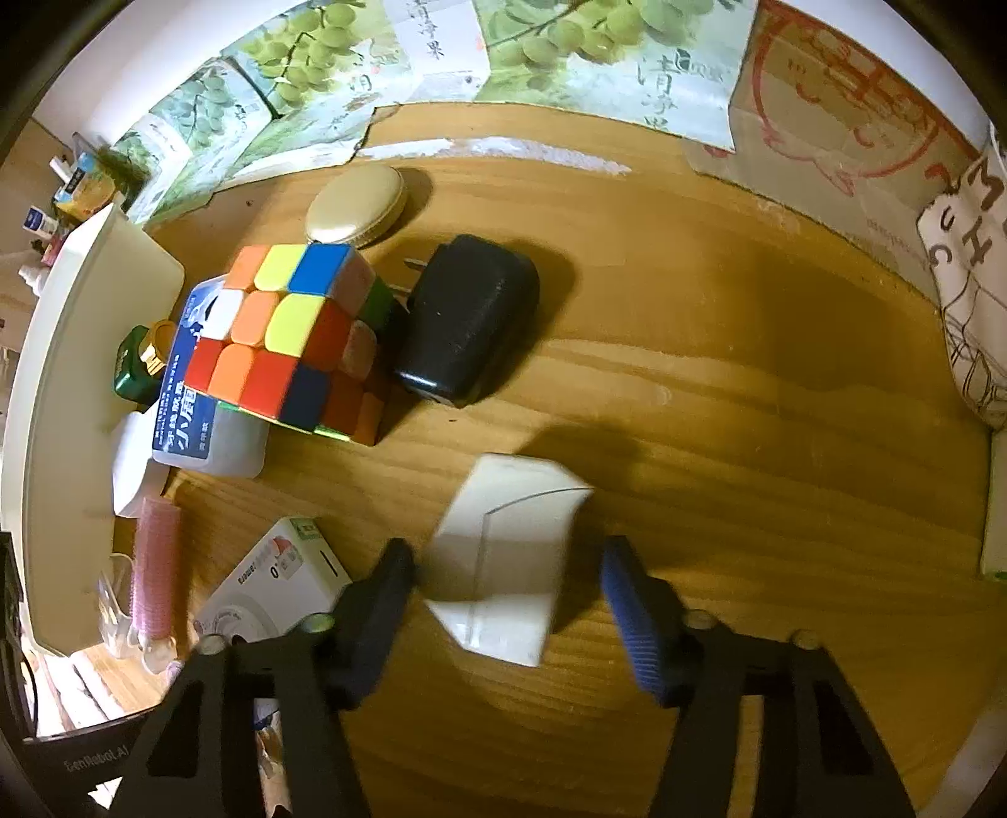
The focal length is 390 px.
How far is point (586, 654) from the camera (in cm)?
12.0
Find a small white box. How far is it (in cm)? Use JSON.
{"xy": [510, 559], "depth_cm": 10.3}
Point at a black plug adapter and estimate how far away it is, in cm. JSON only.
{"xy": [469, 321], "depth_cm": 11.8}
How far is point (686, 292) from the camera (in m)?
0.134
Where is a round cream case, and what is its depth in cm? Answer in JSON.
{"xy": [355, 205], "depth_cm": 14.5}
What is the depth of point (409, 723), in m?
0.123
